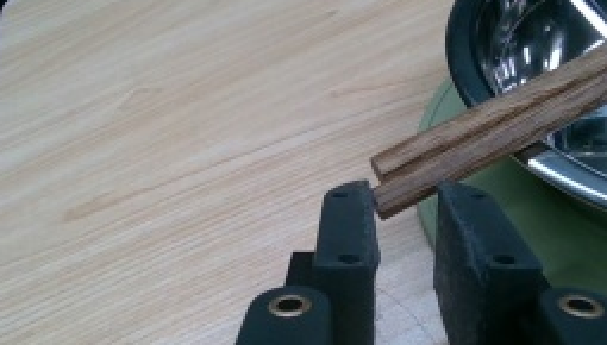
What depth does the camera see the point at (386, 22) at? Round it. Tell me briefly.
Estimated at 24 cm.
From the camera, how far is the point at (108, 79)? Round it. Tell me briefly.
Looks like 27 cm.
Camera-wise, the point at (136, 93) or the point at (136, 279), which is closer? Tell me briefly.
The point at (136, 279), it seems.
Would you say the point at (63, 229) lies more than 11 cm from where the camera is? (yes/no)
Yes
